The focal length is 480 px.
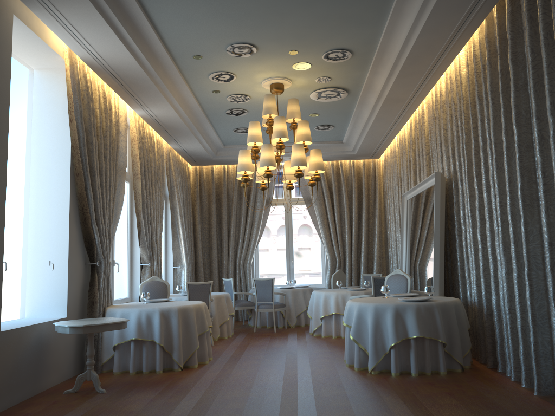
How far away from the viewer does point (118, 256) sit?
897 cm

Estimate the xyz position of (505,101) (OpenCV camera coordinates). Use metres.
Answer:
(2.52, -1.17, 5.29)

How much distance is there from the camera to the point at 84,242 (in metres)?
6.58

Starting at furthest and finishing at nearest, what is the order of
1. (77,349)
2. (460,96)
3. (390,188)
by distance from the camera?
(390,188)
(460,96)
(77,349)

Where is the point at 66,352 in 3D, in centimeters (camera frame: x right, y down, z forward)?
(-263, 181, 599)

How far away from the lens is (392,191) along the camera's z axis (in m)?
11.5

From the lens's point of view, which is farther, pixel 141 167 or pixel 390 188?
pixel 390 188

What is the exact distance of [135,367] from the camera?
20.4 ft

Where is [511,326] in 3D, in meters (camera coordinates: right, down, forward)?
(2.57, 1.31, 5.28)

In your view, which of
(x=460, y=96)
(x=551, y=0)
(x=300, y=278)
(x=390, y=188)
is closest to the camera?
(x=551, y=0)

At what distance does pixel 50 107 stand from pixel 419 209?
5879 mm

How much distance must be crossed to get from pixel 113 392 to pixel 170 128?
5.44m

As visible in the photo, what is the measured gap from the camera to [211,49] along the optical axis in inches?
261

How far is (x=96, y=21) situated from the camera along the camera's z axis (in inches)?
209

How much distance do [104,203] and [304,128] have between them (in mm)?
3186

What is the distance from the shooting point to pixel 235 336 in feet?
31.0

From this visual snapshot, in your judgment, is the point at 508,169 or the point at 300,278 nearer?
the point at 508,169

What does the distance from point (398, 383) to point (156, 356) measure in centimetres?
306

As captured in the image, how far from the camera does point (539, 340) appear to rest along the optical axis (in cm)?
466

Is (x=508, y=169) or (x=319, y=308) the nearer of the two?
(x=508, y=169)

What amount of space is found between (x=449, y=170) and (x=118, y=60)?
501 cm

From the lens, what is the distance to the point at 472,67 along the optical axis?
6334 millimetres

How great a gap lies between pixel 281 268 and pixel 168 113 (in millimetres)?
11647
